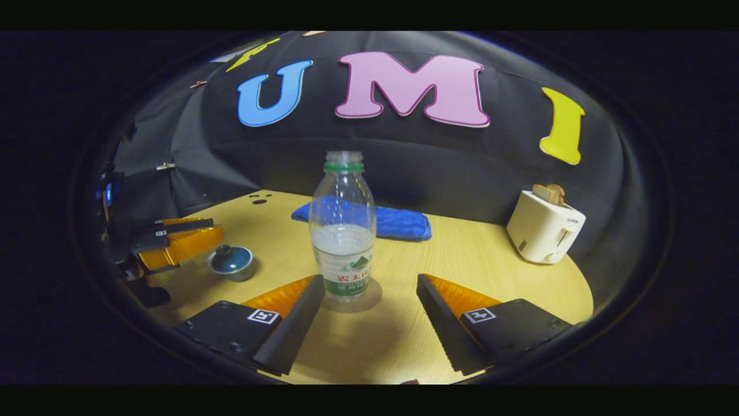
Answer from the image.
What's the z-distance of the point at [350, 162] from the camera (cm)?
approx. 15.4 centimetres
Tell me how far into the scene the point at [385, 155] sits, measured from the camera. Give it in cm.
approx. 51.2 centimetres
How far is the point at [262, 326] from me, looking through this camera (cm)?
approx. 6.6 centimetres
For my depth test, please say which of the point at [344, 304] and the point at [403, 151] is the farther object.
the point at [403, 151]
Tell me the distance between the camera and the point at [466, 127]. Give it in cm.
approx. 39.4 centimetres
What depth would a depth sensor at the camera report for the point at [416, 302] (cm)?
approx. 25.4 centimetres
